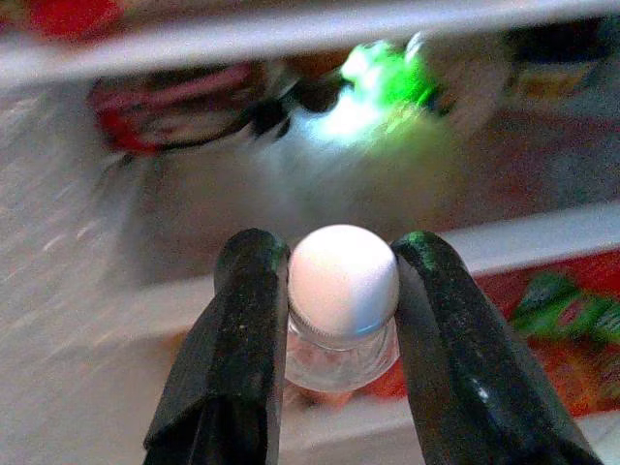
The depth at pixel [412, 385] is 3.1 in.
The distance separating pixel [412, 269] and pixel [458, 324] is roughly 0.8 in.
The distance separating pixel [348, 301] and pixel [202, 324] is roughly 1.3 in.
Pixel [412, 269] appears at a camera distance of 3.2 in.
